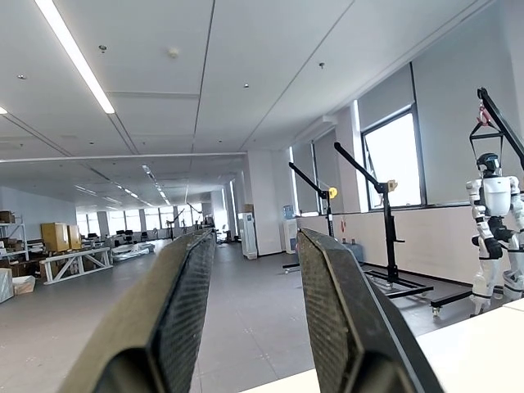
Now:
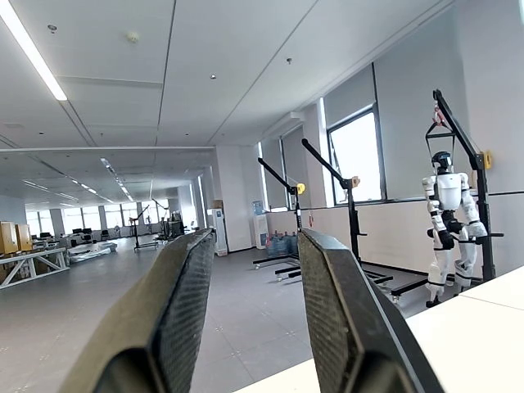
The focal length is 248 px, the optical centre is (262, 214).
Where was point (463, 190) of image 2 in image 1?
[512, 194]
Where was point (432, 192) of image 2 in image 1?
[478, 197]
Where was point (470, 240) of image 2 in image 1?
[521, 249]
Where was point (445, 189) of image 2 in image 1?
[492, 193]
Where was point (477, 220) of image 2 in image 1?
out of view
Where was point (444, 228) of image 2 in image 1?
[491, 235]
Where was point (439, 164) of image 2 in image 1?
[485, 167]
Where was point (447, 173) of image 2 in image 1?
[494, 177]
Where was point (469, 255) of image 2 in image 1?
[520, 265]
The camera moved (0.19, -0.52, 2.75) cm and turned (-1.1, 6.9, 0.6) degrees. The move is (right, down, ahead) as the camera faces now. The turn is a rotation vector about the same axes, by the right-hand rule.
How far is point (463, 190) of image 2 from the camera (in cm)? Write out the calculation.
In image 1: (512, 194)
Lens distortion: small
Without the rotation = (512, 194) rotated by (1.1, -6.9, -0.6) degrees = (458, 189)
Parallax in x = 458 - 463 = -5 px, too small to triangulate
Depth ≈ 184.1 cm
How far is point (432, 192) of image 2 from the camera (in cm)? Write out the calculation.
In image 1: (478, 197)
Lens distortion: small
Without the rotation = (478, 197) rotated by (1.1, -6.9, -0.6) degrees = (430, 192)
Parallax in x = 430 - 432 = -2 px, too small to triangulate
Depth ≈ 185.7 cm
